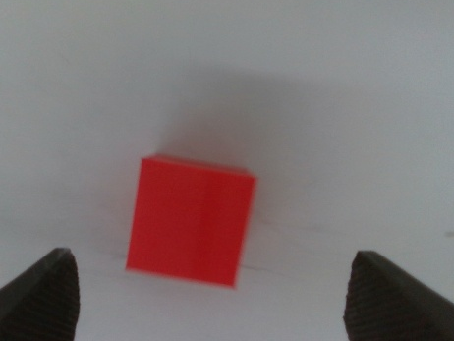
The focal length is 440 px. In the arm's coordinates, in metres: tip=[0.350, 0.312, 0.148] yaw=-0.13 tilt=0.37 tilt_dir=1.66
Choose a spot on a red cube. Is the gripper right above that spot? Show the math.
Red cube: pixel (194, 197)
Going straight down, the gripper lands at: (217, 243)
Offset right in the picture ≈ -0.010 m
Offset up in the picture ≈ 0.019 m
Picture right, in the arm's axes = (cos(yaw), sin(yaw)) = (cos(-0.13), sin(-0.13)) = (0.992, -0.130)
Picture up, in the arm's axes = (-sin(yaw), cos(yaw)) = (0.130, 0.992)
Move = offset right × picture right + offset up × picture up = -0.010 × (0.992, -0.130) + 0.019 × (0.130, 0.992) = (-0.007, 0.020) m
Goal = tip + move = (0.350, 0.312) + (-0.007, 0.020) = (0.343, 0.332) m
Distance to move = √((-0.007)² + 0.020²) = 0.021 m
Lined up (within 0.02 m)? 0.021 ≥ 0.02, so no
